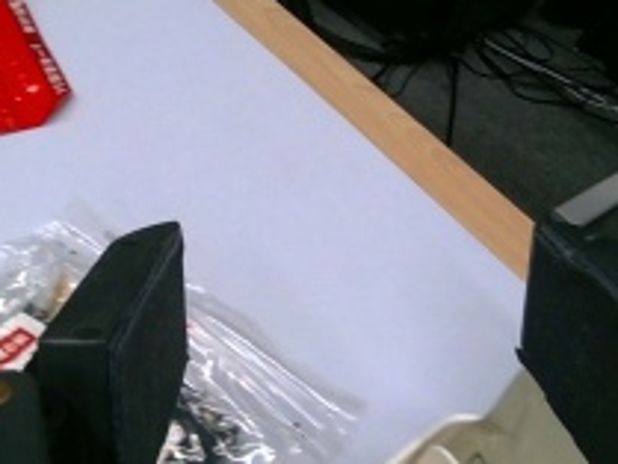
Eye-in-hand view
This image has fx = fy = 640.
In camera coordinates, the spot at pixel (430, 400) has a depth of 34.1 cm.
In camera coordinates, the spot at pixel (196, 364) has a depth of 30.8 cm.
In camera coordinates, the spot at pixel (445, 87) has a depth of 174.1 cm.
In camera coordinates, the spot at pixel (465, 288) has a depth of 39.7 cm.
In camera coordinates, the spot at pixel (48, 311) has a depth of 30.6 cm.
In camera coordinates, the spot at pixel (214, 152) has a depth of 42.3 cm.
